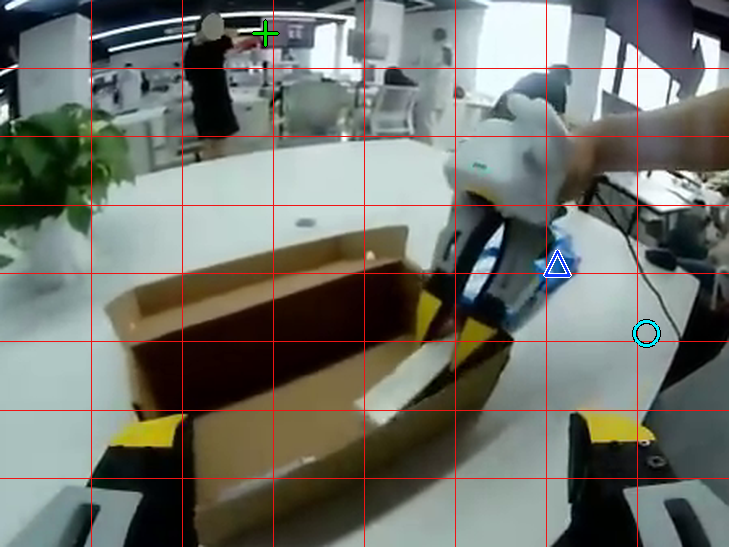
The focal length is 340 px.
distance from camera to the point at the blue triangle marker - 477 millimeters
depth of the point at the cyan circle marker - 391 millimeters
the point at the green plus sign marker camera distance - 2547 millimeters
